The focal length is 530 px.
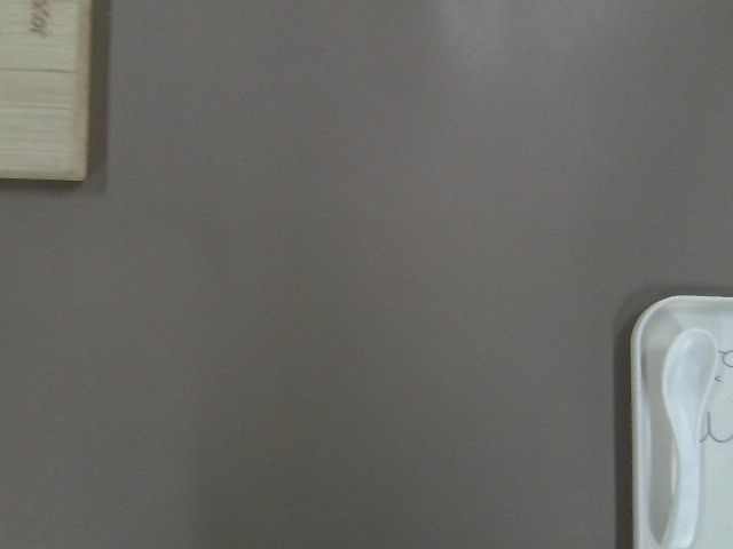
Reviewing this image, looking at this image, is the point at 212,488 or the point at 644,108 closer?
the point at 212,488

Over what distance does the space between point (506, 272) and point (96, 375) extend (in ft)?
0.903

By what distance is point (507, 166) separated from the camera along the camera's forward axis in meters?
0.363

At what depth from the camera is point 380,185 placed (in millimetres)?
357

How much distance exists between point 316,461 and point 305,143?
209 mm

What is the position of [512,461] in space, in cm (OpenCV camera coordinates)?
(9.7, 12.2, 35.4)

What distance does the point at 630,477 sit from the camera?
358 mm

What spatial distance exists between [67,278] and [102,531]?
162mm

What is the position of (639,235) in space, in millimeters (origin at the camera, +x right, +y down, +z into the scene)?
(188, -29, 367)

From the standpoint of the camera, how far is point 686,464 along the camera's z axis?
345mm

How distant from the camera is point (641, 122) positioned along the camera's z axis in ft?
1.218

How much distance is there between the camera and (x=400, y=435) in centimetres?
35.0

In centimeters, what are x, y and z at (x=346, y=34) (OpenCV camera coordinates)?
(-1.4, -16.4, 36.0)

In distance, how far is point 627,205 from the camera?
368 mm

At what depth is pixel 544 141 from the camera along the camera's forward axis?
36.6cm

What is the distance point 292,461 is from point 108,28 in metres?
0.308

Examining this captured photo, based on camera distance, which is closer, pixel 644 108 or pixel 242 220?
pixel 242 220

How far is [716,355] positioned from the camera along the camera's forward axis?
1.142 feet

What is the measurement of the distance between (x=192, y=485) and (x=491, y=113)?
315mm

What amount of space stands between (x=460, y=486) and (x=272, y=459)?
0.410ft
